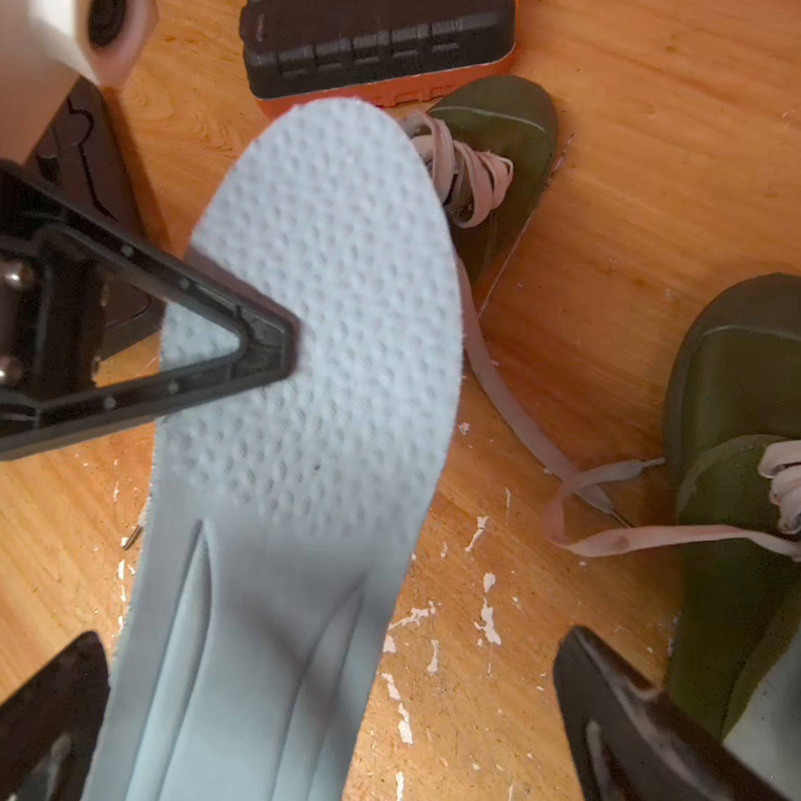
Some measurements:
Figure out if the end effector must move up or down in its own image frame to point at the insole @ (316, 360). -> up
how much further does the gripper need to advance to be level with the insole @ (316, 360)
Use inches. -> 2.3
